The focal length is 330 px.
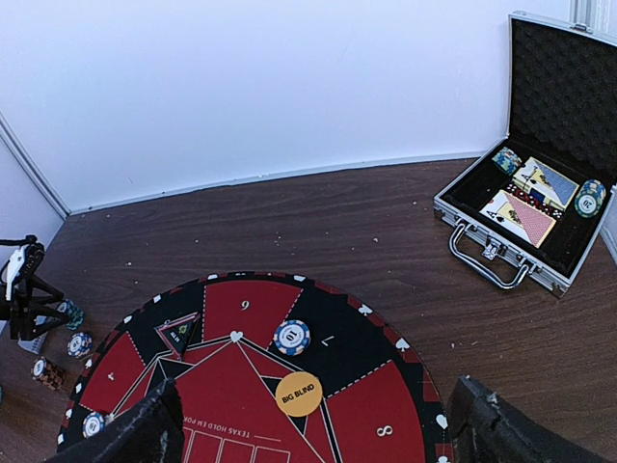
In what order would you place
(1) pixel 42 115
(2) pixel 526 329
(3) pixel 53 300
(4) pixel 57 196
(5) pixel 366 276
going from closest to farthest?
(2) pixel 526 329, (5) pixel 366 276, (3) pixel 53 300, (1) pixel 42 115, (4) pixel 57 196

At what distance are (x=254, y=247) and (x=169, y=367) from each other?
20.6cm

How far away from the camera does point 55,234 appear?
2.325ft

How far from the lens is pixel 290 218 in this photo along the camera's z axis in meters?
0.491

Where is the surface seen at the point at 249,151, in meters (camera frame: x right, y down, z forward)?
(-0.115, -0.138, 0.570)

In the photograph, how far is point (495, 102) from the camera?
1.456ft

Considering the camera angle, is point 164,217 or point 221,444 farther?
point 164,217

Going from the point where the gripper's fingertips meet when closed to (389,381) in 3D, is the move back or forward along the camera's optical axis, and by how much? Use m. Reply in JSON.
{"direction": "forward", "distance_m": 0.199}

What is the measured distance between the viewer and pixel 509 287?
0.317m

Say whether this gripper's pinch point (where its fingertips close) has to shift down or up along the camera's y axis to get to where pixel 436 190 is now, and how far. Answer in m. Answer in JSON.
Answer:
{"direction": "up", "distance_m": 0.111}

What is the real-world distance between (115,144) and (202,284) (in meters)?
0.388

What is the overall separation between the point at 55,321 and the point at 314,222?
0.440m

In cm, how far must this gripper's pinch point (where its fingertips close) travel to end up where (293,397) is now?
23.6

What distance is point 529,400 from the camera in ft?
0.776

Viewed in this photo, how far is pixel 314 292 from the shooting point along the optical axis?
0.385 m

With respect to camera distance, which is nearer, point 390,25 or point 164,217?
point 390,25

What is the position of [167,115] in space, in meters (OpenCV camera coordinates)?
(-0.263, -0.205, 0.527)

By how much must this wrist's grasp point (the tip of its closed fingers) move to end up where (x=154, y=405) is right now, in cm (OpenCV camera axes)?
(-4.6, -0.5, -1.7)

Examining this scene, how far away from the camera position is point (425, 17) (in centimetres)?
37.3

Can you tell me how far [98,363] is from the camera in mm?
371

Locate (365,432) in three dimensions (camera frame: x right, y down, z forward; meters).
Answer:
(0.049, 0.189, 0.261)

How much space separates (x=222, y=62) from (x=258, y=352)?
422mm

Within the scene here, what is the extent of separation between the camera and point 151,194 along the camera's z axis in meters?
0.652

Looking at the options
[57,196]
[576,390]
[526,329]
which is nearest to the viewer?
[576,390]

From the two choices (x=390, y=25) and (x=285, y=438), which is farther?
(x=390, y=25)

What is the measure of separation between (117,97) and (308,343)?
0.543m

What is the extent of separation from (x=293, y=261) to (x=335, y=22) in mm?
340
